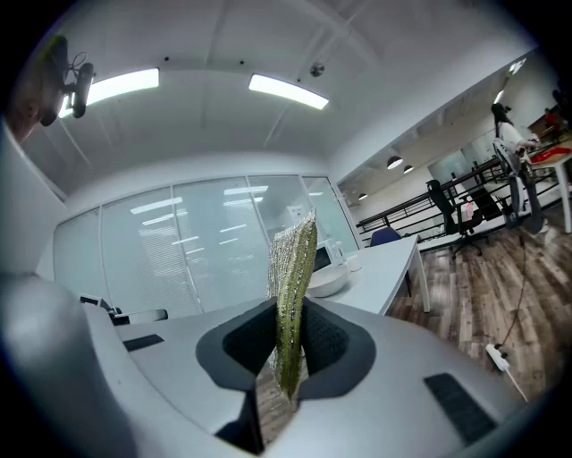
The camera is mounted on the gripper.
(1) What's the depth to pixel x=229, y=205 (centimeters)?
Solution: Roughly 175.9 centimeters.
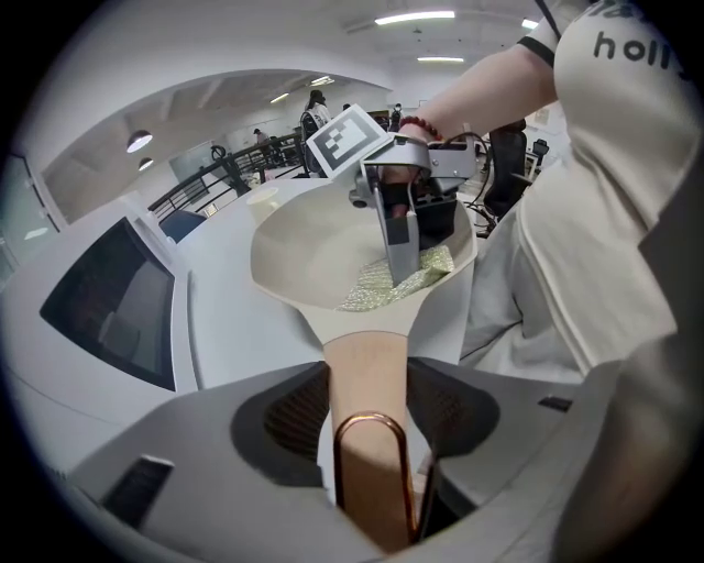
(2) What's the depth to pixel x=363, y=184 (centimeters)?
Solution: Roughly 14.0 centimeters.
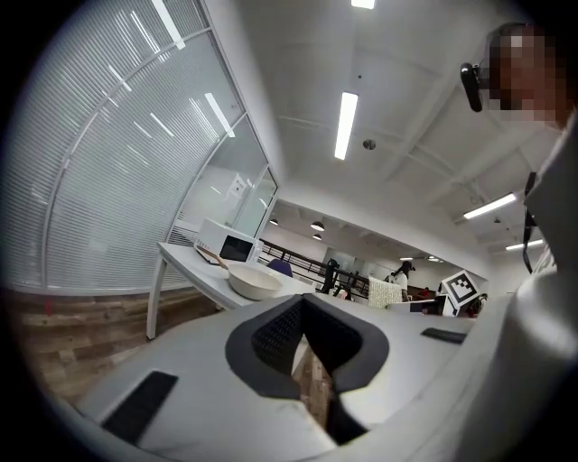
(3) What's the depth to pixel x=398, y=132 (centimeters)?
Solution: Roughly 177.7 centimeters.
